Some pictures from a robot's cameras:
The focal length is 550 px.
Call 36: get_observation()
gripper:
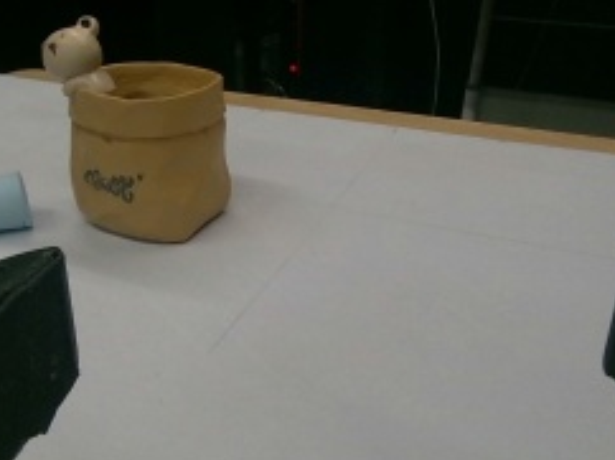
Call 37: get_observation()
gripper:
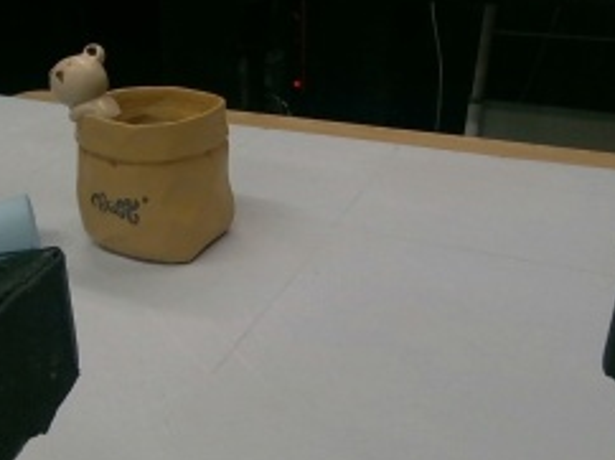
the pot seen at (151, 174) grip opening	7.7 centimeters.
